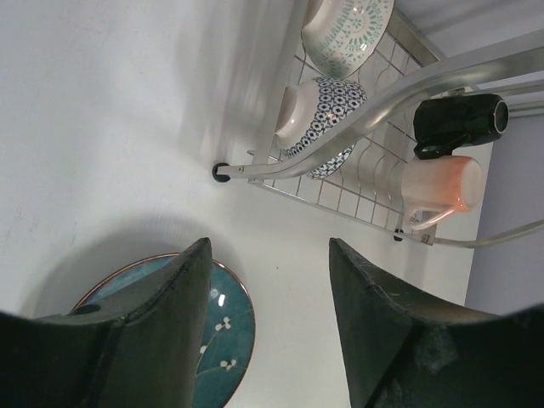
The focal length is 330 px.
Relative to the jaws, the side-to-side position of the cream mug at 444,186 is 25cm to the right.
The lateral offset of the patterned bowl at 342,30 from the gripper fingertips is 7cm to the right.
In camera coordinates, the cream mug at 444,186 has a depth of 47cm.
